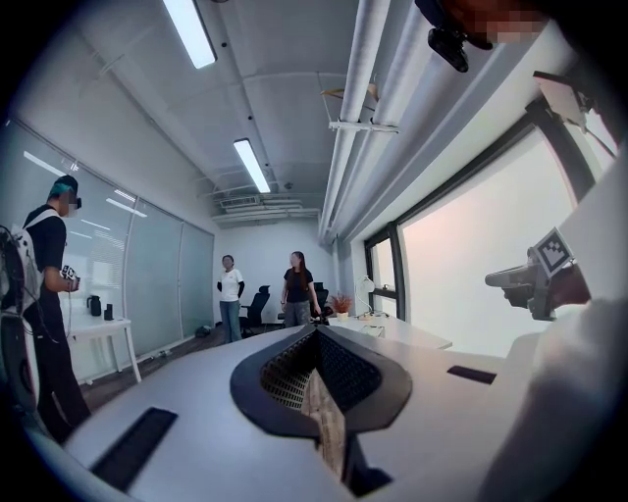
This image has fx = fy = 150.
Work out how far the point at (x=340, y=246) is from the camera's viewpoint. Approximately 339.4 centimetres.
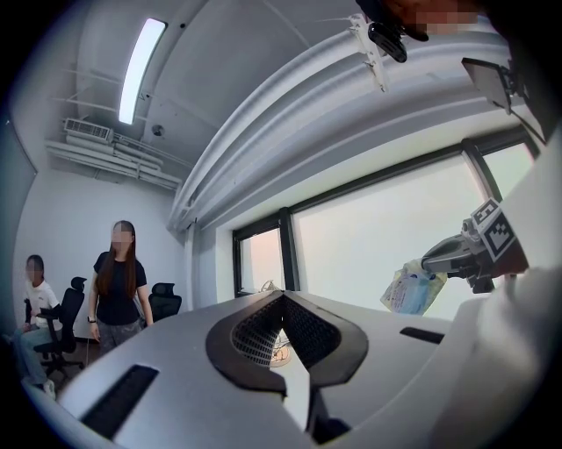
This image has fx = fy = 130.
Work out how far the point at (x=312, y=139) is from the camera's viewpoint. Approximately 84.1 centimetres.
